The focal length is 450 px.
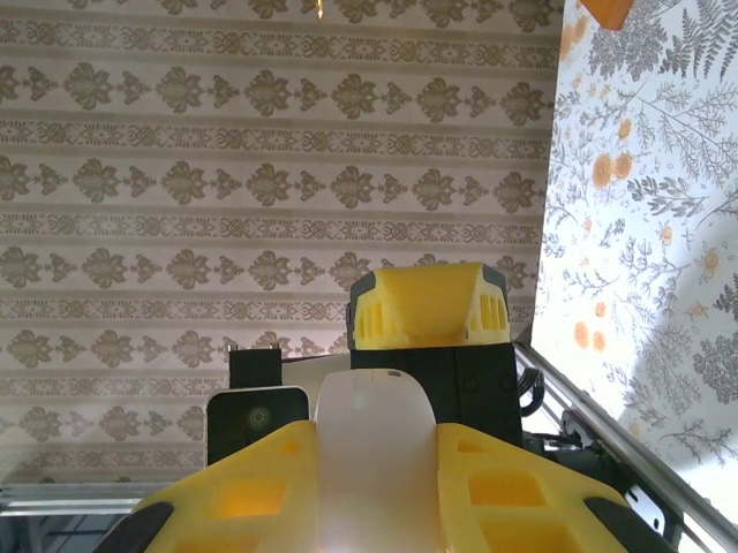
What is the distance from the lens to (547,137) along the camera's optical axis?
74.1 cm

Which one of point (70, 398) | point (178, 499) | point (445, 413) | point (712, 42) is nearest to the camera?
point (178, 499)

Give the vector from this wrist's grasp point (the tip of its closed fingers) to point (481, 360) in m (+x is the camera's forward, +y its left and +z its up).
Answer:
(0.095, -0.044, 0.001)

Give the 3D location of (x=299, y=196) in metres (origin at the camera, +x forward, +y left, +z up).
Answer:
(0.739, 0.120, 0.131)

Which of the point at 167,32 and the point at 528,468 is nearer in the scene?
the point at 528,468

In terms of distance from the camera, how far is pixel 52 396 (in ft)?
2.585

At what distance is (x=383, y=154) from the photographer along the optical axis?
2.407ft

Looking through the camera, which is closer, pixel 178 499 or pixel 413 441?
pixel 178 499

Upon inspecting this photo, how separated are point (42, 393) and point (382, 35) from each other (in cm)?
84.0

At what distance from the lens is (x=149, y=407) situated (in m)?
0.801

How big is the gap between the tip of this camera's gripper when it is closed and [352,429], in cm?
0.9

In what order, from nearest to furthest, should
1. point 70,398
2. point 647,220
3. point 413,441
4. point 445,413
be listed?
point 413,441, point 445,413, point 647,220, point 70,398

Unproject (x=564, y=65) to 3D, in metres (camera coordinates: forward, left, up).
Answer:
(0.621, -0.267, 0.294)

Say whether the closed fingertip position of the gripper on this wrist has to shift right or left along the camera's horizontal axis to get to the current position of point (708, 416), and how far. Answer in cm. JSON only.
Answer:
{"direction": "right", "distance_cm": 27.7}

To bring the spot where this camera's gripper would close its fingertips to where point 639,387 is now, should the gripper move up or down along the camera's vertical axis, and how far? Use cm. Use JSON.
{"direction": "down", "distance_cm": 7.8}

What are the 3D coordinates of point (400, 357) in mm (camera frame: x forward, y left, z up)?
(186, -12, -34)

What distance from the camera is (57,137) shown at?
70.1 cm

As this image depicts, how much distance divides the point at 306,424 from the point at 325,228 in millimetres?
675

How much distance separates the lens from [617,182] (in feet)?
1.634

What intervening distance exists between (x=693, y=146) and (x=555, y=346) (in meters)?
0.332

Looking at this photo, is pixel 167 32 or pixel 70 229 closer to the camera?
pixel 167 32

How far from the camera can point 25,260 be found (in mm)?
737

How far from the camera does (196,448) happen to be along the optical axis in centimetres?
82.3

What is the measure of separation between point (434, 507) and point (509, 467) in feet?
0.060

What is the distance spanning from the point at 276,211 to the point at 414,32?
35.6 centimetres

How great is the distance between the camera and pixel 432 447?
87 mm

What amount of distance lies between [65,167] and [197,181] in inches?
8.25
